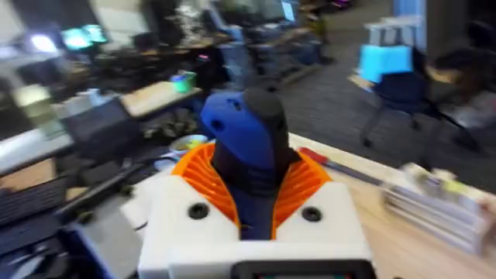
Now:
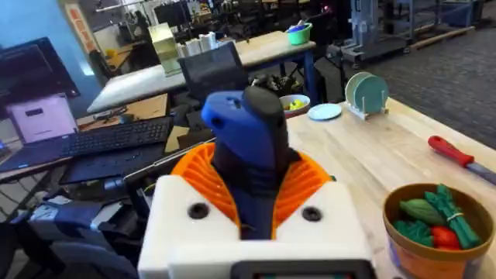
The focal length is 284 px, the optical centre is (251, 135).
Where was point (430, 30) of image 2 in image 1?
[292, 69]
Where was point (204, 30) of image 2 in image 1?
[81, 87]
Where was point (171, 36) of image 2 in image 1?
[47, 96]
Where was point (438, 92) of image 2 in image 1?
[307, 117]
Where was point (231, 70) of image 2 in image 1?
[122, 123]
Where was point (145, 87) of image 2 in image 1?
[18, 156]
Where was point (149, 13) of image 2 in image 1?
[8, 75]
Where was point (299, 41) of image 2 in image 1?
[185, 89]
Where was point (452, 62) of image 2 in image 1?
[312, 92]
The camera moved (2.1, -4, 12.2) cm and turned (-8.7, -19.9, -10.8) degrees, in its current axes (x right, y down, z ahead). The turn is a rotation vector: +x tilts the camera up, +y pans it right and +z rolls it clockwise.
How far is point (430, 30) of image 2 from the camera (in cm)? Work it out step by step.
Same point in image 1: (292, 69)
Lens distortion: small
With the camera's turn undone = (292, 69) rotated by (8.7, 19.9, 10.8) degrees = (427, 30)
Disparity in x = 427 - 430 = -3 px, too small to triangulate
Estimated depth ≈ 413.2 cm
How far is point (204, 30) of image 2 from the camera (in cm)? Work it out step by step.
Same point in image 1: (81, 87)
Lens distortion: small
With the camera's turn undone = (81, 87) rotated by (8.7, 19.9, 10.8) degrees = (206, 30)
Disparity in x = 206 - 204 = 2 px, too small to triangulate
Estimated depth ≈ 422.7 cm
